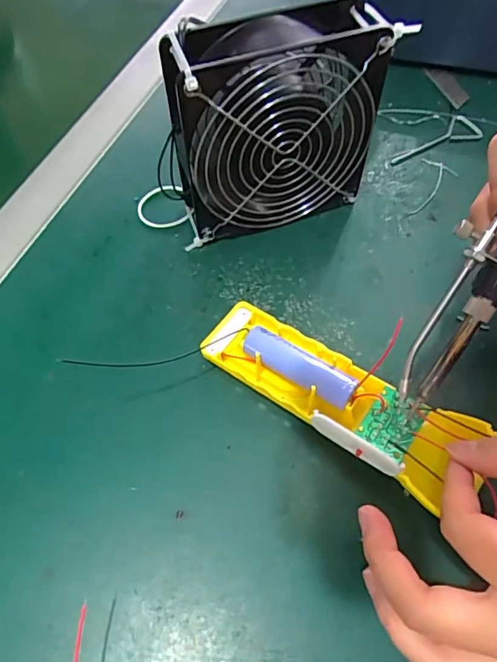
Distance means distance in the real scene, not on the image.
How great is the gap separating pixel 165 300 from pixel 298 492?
0.148 meters

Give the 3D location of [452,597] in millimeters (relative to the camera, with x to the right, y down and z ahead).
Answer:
(80, 105, 187)

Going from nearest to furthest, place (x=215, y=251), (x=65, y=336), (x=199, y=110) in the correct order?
(x=199, y=110), (x=65, y=336), (x=215, y=251)

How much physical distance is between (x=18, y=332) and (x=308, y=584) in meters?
0.228

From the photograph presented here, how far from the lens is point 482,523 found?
193 mm

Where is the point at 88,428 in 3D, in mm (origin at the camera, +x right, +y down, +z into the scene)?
(-94, 57, 277)

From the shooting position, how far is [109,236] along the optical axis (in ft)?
1.131

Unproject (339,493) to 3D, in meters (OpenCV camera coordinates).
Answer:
(0.049, 0.087, 0.254)

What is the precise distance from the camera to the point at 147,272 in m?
0.330

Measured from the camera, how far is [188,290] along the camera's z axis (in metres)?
0.321

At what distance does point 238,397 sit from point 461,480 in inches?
4.91

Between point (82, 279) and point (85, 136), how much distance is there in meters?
0.136

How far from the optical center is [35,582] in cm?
23.4

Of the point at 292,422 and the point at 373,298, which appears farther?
the point at 373,298

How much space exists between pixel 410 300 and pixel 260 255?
0.342 ft

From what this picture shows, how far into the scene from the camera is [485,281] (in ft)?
0.744

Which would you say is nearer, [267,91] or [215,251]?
[267,91]

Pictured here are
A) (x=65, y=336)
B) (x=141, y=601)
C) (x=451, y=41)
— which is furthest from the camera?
(x=451, y=41)

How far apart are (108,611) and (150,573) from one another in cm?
2.5

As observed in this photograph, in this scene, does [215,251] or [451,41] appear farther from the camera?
[451,41]

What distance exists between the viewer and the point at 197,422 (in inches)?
10.89

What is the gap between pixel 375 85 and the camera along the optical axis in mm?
278

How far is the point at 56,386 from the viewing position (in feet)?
0.942
